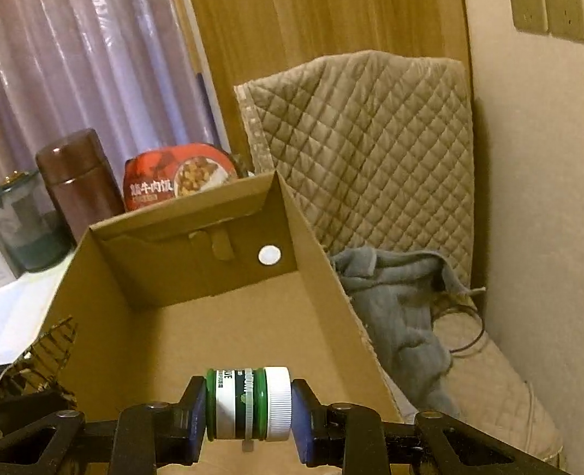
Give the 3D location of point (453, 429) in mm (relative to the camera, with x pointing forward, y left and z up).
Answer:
(79, -37, -41)

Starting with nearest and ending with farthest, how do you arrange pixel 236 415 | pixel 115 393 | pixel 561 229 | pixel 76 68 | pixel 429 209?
pixel 236 415 → pixel 115 393 → pixel 561 229 → pixel 429 209 → pixel 76 68

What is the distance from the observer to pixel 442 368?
27.06 inches

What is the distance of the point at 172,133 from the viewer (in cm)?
148.5

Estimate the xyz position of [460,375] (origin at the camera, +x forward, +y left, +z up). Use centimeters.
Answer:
(68.5, -32.1, -24.5)

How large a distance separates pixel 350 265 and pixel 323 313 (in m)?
0.383

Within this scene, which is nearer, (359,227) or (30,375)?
(30,375)

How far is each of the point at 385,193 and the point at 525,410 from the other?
467 mm

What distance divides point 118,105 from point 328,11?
3.242 ft

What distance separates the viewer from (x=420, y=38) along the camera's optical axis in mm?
677

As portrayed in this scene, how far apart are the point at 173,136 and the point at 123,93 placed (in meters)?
0.267

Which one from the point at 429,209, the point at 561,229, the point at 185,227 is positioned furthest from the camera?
the point at 429,209

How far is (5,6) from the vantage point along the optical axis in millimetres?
1054

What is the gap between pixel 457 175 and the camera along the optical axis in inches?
28.63

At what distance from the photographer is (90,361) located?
31.3 cm

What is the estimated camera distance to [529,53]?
0.555m

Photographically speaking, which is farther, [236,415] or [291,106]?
[291,106]

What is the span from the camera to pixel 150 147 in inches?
56.56

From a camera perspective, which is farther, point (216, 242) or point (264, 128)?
point (264, 128)

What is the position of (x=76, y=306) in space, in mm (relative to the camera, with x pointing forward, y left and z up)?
(324, 191, -58)

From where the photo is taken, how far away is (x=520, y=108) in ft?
2.066

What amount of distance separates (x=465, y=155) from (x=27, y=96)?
56.55 inches

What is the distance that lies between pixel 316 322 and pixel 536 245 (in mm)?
534
